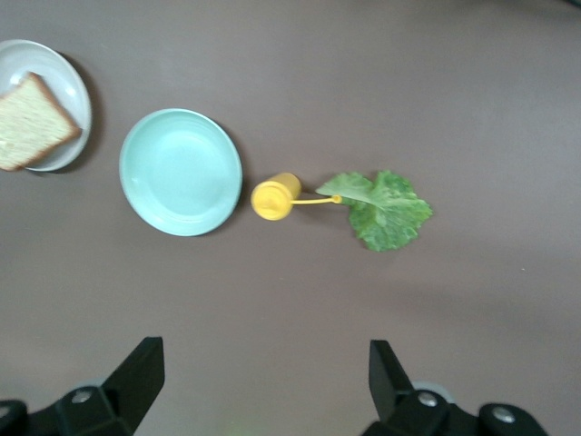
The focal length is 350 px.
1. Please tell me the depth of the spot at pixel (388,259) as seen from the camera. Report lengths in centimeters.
Depth: 56.1 centimeters.
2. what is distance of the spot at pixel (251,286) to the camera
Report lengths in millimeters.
Somewhere near 604 millimeters.
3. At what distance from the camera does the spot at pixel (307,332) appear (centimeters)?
Maybe 60.8 centimeters.
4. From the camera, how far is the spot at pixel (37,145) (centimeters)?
Somewhere near 56.3 centimeters.
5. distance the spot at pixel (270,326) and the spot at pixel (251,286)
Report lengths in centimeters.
Best guess: 8.0 centimeters.
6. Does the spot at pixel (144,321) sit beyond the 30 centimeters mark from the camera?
Yes.
